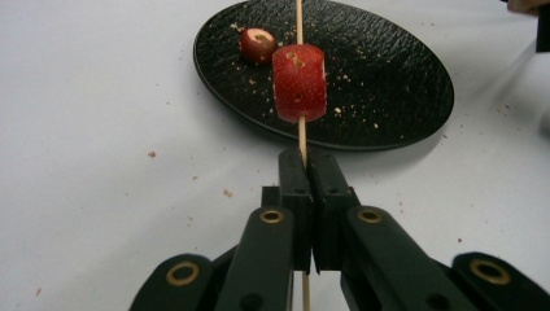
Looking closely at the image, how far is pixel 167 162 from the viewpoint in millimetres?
171

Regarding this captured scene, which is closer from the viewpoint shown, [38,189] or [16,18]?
[38,189]

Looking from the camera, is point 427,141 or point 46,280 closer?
point 46,280

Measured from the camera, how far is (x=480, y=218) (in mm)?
172

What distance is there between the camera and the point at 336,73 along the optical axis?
238 millimetres

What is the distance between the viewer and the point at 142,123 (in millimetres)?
188

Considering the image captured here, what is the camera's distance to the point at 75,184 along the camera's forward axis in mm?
154

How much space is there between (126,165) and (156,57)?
0.371 ft

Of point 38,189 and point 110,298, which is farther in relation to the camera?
point 38,189

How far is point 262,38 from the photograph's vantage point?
0.23 metres

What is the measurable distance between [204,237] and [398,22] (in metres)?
0.34

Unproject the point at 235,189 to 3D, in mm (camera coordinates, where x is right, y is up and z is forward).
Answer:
(-22, -20, 164)

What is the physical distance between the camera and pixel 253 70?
0.22 meters

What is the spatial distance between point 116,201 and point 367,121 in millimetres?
165

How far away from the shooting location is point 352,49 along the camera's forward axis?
0.869 feet

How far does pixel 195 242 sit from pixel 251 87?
0.378 feet

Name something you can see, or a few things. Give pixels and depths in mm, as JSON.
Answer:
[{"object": "thin wooden skewer", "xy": [300, 132], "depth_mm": 104}, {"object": "black plate", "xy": [389, 83], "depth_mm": 235}]

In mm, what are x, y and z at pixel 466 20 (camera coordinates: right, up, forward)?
(255, 179, 369)
